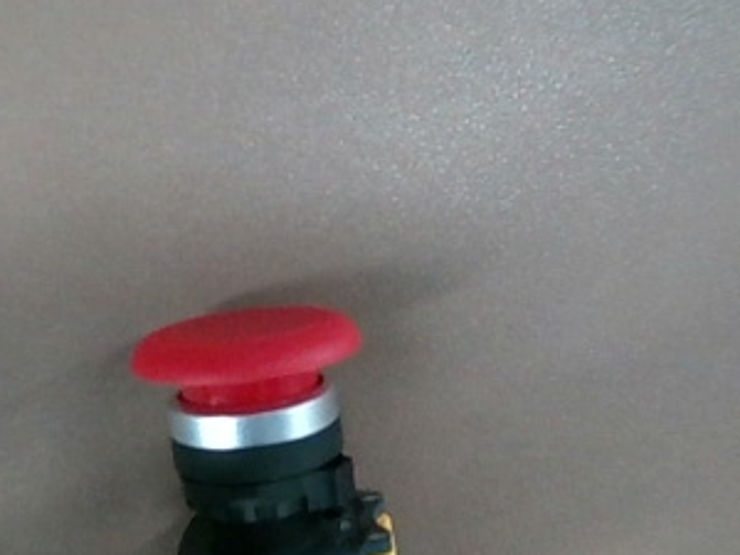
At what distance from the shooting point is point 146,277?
18.4cm

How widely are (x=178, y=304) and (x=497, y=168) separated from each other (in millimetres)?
67

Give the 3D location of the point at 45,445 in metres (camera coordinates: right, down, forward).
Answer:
(-0.064, 0.033, 0.185)

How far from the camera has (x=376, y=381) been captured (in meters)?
0.188

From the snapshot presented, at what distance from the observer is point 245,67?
0.597ft

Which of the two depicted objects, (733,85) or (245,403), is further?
(733,85)

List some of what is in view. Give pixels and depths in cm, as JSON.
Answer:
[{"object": "button", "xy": [262, 524], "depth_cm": 16.8}]

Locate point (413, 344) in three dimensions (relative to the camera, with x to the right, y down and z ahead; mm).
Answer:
(8, 13, 188)

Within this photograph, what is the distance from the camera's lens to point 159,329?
7.26 inches

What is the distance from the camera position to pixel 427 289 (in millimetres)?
187

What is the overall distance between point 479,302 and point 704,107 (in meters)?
0.057

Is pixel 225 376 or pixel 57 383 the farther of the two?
pixel 57 383

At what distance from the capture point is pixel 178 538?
0.617 feet

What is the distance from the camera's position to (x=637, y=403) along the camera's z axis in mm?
191

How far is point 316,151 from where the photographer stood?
0.184m

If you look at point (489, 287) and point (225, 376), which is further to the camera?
point (489, 287)

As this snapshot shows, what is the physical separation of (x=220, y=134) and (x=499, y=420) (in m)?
0.078

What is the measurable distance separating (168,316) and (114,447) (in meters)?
0.028
